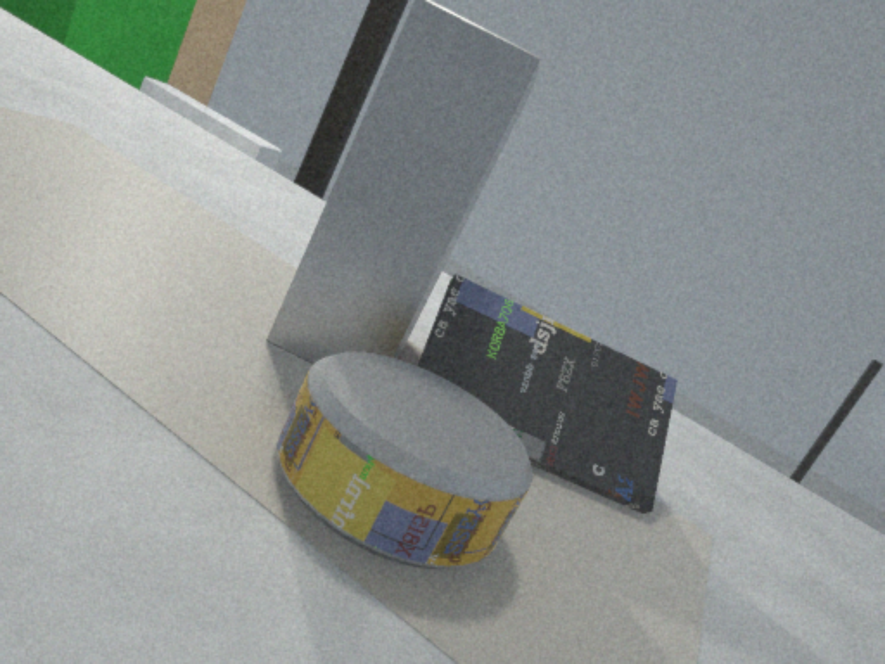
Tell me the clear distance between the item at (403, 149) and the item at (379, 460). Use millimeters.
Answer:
36
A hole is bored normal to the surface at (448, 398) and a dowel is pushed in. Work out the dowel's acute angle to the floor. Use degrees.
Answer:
90
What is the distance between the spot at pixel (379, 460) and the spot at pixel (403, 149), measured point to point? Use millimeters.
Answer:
148
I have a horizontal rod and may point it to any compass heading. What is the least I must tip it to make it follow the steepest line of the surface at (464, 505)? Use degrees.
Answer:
89
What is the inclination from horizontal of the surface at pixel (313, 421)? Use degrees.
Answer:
90
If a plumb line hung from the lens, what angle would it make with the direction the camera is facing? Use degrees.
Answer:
75
